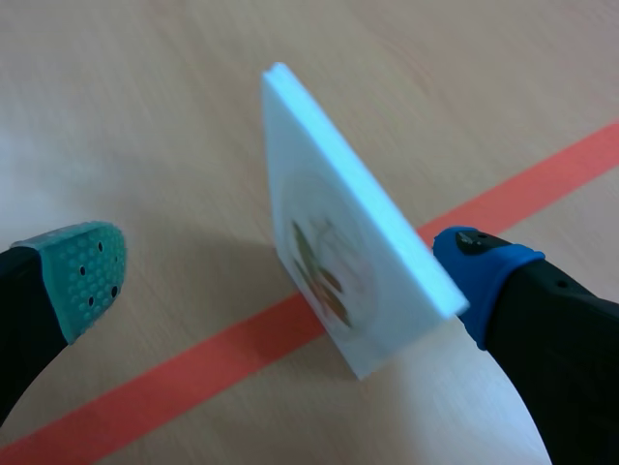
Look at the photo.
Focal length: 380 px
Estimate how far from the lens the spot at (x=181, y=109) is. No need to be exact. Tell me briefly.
Roughly 207 millimeters from the viewpoint.
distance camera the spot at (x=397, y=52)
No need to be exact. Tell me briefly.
Estimated at 228 millimeters.
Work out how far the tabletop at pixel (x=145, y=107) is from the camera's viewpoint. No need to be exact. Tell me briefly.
Around 207 millimeters.
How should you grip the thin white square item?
Gently, across its two flat faces.
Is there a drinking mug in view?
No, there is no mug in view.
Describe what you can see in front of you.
A thin white square item with a leaf-like picture on its face is tilted between your two gripper fingers. One fingertip is teal and the other is blue. Beneath them is a pale wood-look surface with a red stripe running diagonally across it.
